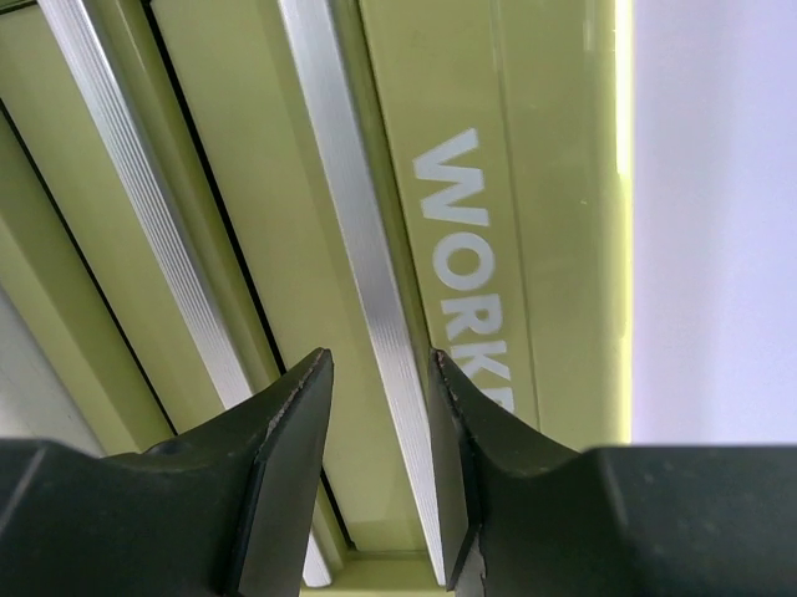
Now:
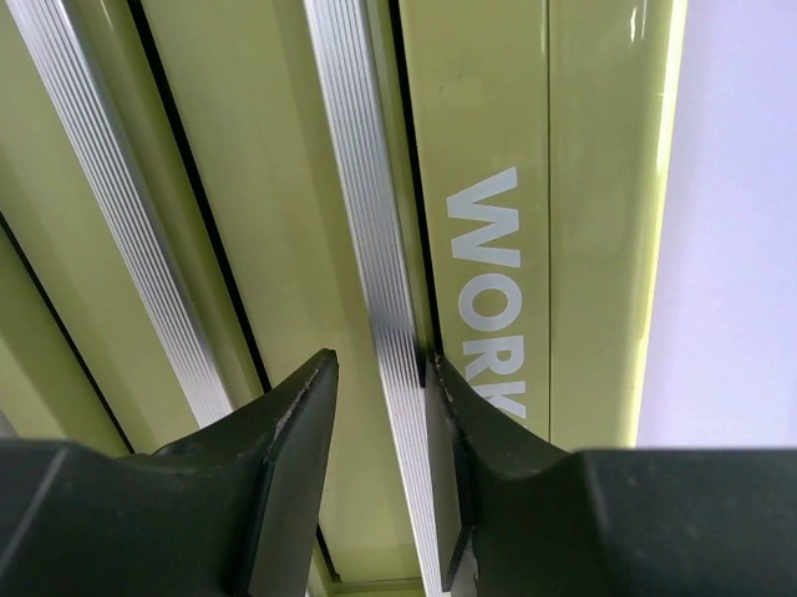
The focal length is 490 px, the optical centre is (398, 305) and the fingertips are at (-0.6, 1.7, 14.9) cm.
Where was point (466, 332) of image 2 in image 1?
[443, 291]
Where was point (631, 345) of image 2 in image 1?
[608, 303]
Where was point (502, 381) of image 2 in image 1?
[483, 340]
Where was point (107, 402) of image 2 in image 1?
[144, 370]
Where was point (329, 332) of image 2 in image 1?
[325, 303]
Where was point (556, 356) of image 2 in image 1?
[532, 316]
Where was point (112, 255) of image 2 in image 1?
[137, 228]
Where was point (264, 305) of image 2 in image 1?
[268, 273]
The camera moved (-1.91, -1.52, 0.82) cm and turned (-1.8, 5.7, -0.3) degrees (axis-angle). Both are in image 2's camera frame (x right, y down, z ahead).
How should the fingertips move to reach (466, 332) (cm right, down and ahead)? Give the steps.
Same point in image 1: (443, 291)
Lens distortion: small
Corrected for the turn = (443, 291) rotated by (1.8, -5.7, 0.3) degrees = (394, 276)
Parallax in x = 394 - 466 = -72 px
Pixels from centre = 394 - 398 = -4 px
Depth = (focal length * move right - pixels from centre * move ahead) / parallax = (490 * (-1.91) - (-4) * 0.82) / (-72) = (-935.9 - (-3.28)) / (-72) = -932.62 / (-72) = 13.0 cm
Right of the camera = (x - centre x) * depth / focal length = (466 - 398) * 13.0 / 490 = 1.8 cm
Down from the camera = (y - centre y) * depth / focal length = (332 - 305) * 13.0 / 490 = 0.7 cm
From the fingertips = (right, down, depth) - fingertips = (1.8, 0.7, 13.0) - (-0.6, 1.7, 14.9) = (2.4, -1.0, -1.9) cm
Between the fingers? no
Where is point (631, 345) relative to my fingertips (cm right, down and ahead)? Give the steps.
Same point in image 1: (608, 303)
Lens distortion: small
Corrected for the turn = (608, 303) rotated by (1.8, -5.7, 0.3) degrees = (553, 289)
Parallax in x = 553 - 631 = -78 px
Pixels from centre = 553 - 398 = 155 px
Depth = (focal length * move right - pixels from centre * move ahead) / parallax = (490 * (-1.91) - 155 * 0.82) / (-78) = (-935.9 - 127.1) / (-78) = -1063 / (-78) = 13.6 cm
Right of the camera = (x - centre x) * depth / focal length = (631 - 398) * 13.6 / 490 = 6.5 cm
Down from the camera = (y - centre y) * depth / focal length = (345 - 305) * 13.6 / 490 = 1.1 cm
From the fingertips = (right, down, depth) - fingertips = (6.5, 1.1, 13.6) - (-0.6, 1.7, 14.9) = (7.1, -0.6, -1.3) cm
Between the fingers? no
